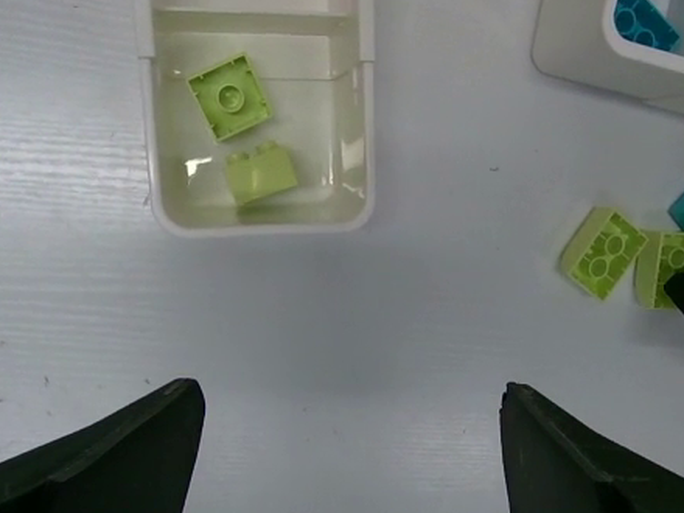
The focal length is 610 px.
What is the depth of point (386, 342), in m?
0.362
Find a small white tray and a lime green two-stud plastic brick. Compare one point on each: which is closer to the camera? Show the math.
Small white tray: pixel (288, 6), depth ≈ 30.7 cm
Lime green two-stud plastic brick: pixel (599, 258), depth ≈ 35.9 cm
Depths: 30.7 < 35.9
Answer: small white tray
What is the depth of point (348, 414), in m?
0.367
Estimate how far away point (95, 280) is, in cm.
31.8
